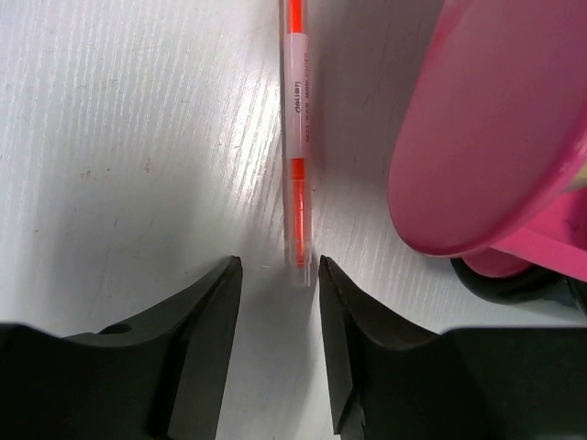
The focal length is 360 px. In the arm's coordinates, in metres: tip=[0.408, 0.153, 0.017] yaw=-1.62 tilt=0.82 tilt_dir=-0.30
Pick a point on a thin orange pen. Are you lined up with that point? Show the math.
Thin orange pen: at (296, 109)
Going straight down, the gripper lands at: (275, 262)
Gap right in the image ≈ 0.008 m
Gap up in the image ≈ 0.063 m
Image right, in the arm's axes = (cos(yaw), sin(yaw)) = (cos(-1.62), sin(-1.62)) = (-0.049, -0.999)
Image up, in the arm's axes = (-sin(yaw), cos(yaw)) = (0.999, -0.049)
Move = gap right × image right + gap up × image up = 0.008 × (-0.049, -0.999) + 0.063 × (0.999, -0.049) = (0.063, -0.011) m
Target = tip + move = (0.408, 0.153) + (0.063, -0.011) = (0.471, 0.142) m
Distance to move = √(0.063² + (-0.011)²) = 0.064 m
Lined up (within 0.02 m)? 0.064 ≥ 0.02, so no
